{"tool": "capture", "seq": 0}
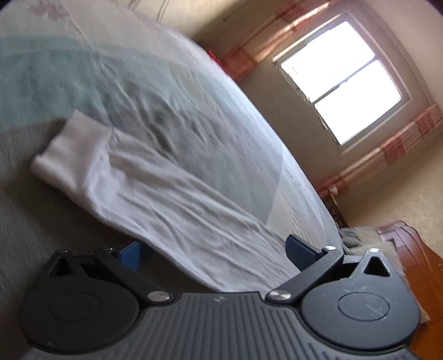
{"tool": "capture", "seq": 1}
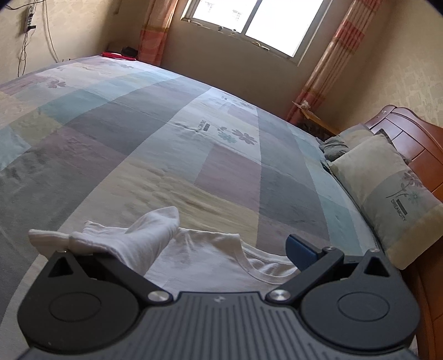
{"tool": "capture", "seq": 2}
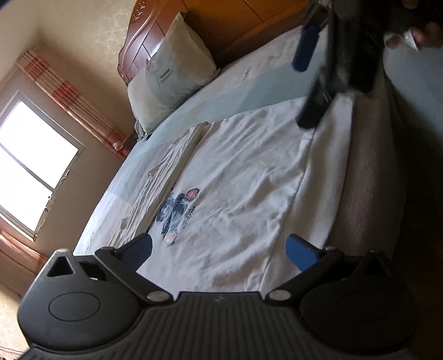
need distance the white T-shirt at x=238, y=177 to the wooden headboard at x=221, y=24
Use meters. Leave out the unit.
0.793
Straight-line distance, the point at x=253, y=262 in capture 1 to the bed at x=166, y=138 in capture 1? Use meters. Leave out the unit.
0.424
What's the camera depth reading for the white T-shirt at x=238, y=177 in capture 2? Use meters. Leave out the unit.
0.284
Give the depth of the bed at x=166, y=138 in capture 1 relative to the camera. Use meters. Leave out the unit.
0.593
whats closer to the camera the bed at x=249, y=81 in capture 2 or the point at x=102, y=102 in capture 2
bed at x=249, y=81 in capture 2
